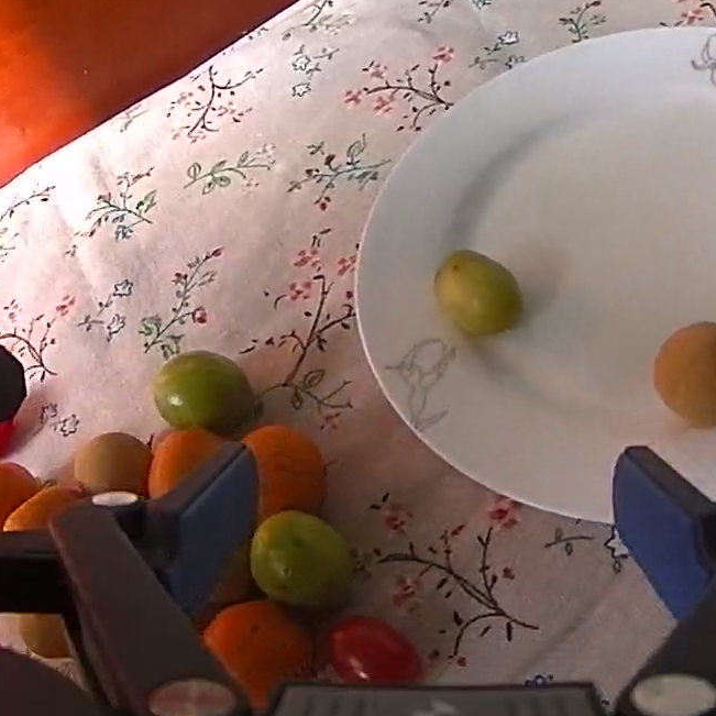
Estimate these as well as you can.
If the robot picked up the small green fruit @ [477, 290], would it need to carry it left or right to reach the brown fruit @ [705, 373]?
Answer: right
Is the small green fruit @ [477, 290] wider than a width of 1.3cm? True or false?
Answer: true
